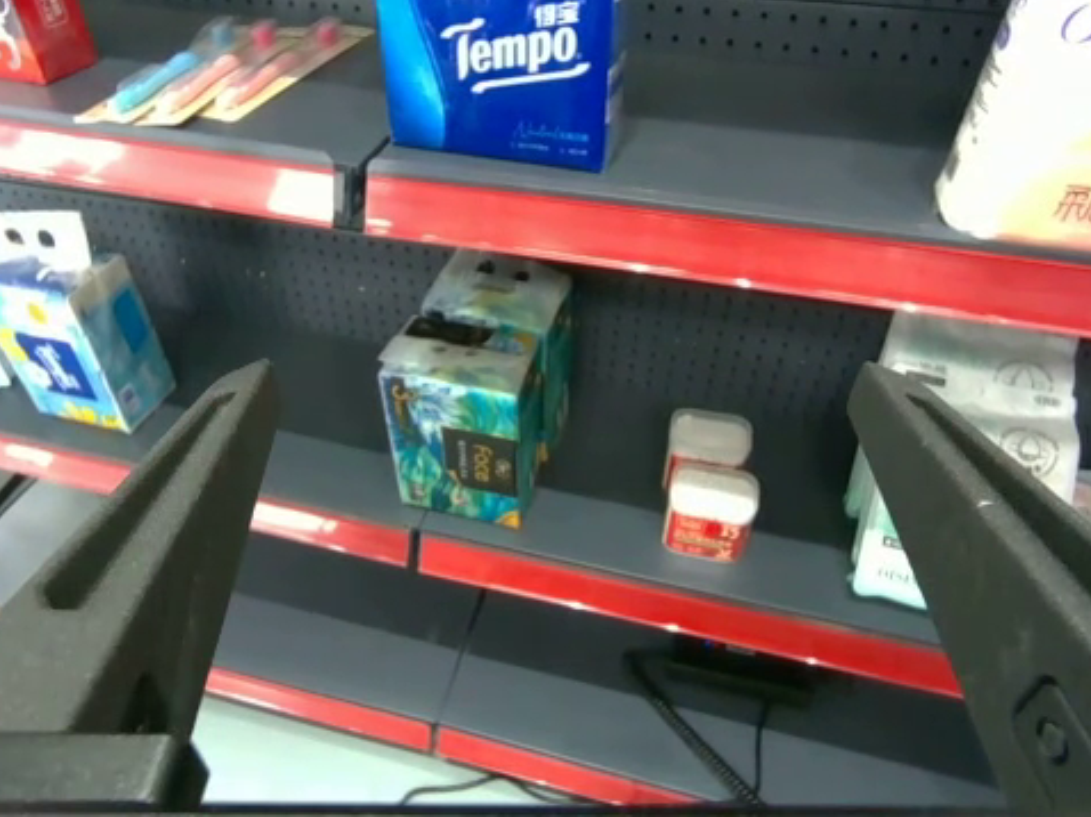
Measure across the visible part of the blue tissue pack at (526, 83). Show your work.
Actual size ≈ 15.7 cm
Edge pixels: (386, 83), (621, 83)
Apparent size = 621 − 386 = 235 px
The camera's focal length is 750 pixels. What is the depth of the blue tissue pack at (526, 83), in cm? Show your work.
Depth = focal length × actual size ÷ apparent size = 750 × 15.7 ÷ 235 = 50.1 cm
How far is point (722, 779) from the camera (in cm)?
91.8
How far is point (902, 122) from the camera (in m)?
0.564
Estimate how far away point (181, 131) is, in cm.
52.8
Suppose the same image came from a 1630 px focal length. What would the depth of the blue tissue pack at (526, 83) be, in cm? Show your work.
Depth = focal length × actual size ÷ apparent size = 1630 × 15.7 ÷ 235 = 108.9 cm
